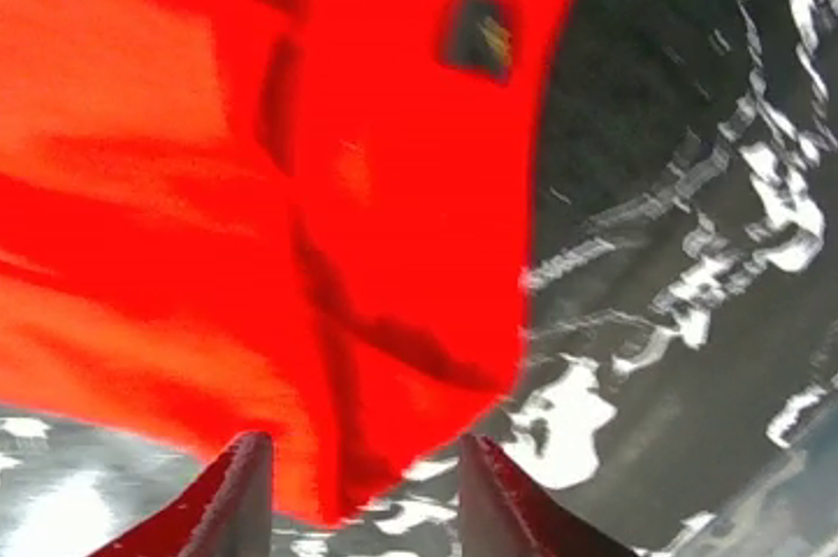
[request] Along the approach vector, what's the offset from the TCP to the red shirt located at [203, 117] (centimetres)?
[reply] 8.8cm.
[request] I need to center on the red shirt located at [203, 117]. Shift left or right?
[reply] Left.
